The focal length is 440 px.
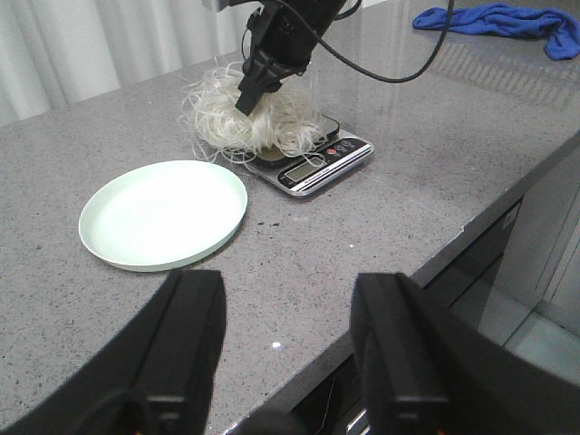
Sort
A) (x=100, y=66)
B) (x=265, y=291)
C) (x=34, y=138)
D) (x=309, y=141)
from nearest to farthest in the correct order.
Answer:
(x=265, y=291) < (x=309, y=141) < (x=34, y=138) < (x=100, y=66)

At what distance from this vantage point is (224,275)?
17.31 inches

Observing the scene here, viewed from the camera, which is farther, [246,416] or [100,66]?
[100,66]

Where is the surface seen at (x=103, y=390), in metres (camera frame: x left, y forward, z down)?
(0.030, 0.072, 0.031)

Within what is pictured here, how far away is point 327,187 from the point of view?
550mm

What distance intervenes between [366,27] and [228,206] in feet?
2.31

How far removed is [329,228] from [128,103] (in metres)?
0.47

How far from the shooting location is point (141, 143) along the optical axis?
657mm

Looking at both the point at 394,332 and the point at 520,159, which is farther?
the point at 520,159

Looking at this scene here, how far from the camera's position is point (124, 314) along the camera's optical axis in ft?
1.34

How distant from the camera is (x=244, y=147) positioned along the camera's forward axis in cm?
53.8

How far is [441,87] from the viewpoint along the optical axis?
2.500ft

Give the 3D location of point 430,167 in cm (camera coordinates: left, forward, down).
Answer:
(-17.9, 57.5, -3.9)

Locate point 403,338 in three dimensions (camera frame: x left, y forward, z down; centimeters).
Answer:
(-2.3, 9.0, 2.8)

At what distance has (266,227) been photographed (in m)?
0.49

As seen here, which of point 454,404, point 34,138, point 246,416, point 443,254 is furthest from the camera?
point 34,138

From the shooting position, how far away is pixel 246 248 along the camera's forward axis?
0.47 m

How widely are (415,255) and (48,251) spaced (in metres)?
0.39

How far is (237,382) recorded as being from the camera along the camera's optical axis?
0.35 meters

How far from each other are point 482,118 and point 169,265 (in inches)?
19.86

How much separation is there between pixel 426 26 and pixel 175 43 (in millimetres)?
552

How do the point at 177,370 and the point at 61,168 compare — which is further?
the point at 61,168

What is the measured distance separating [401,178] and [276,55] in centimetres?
22.2
